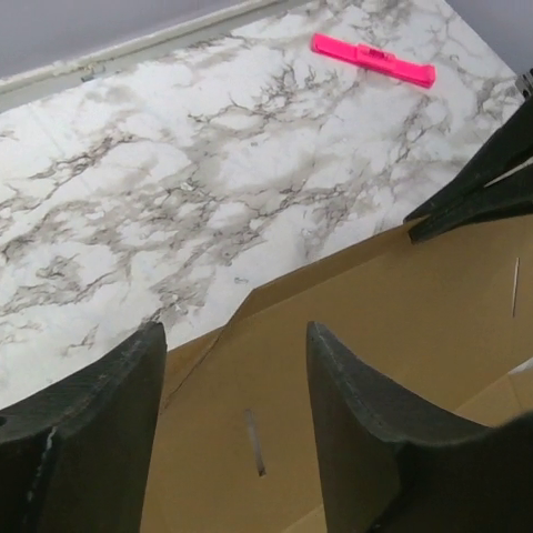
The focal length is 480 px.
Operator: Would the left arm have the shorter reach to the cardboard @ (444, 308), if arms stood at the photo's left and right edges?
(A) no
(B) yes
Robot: A
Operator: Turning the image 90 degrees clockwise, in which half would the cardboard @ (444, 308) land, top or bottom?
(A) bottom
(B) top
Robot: A
